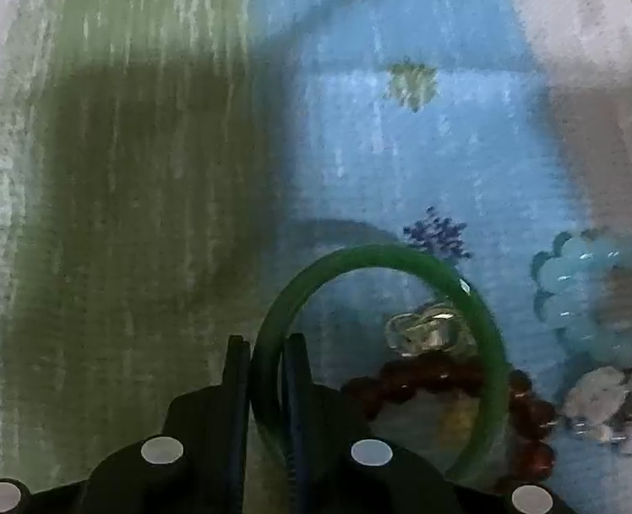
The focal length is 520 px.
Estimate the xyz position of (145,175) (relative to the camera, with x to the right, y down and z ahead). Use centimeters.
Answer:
(-5.5, -2.6, 16.2)

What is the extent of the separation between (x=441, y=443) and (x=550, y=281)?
64 mm

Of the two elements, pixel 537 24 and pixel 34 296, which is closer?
pixel 34 296

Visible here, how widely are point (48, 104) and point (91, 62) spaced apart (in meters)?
0.023

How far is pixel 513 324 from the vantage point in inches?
6.19

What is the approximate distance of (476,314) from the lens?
135mm

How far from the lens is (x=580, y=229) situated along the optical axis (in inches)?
6.58

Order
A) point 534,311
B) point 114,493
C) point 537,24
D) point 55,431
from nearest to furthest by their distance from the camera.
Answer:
point 114,493 < point 55,431 < point 534,311 < point 537,24

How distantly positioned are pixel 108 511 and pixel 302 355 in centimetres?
5.8

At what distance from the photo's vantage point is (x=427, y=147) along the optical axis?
0.172 meters

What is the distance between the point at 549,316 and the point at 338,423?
10.0 cm

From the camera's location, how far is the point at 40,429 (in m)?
0.132

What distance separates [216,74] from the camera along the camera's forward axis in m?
0.175

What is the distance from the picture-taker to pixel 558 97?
182 millimetres

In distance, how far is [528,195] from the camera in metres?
0.170

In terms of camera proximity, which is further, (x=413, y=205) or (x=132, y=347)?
(x=413, y=205)

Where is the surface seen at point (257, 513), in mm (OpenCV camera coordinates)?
(-15, 72, 132)

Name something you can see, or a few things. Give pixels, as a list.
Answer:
- tilted green bangle (488,337)
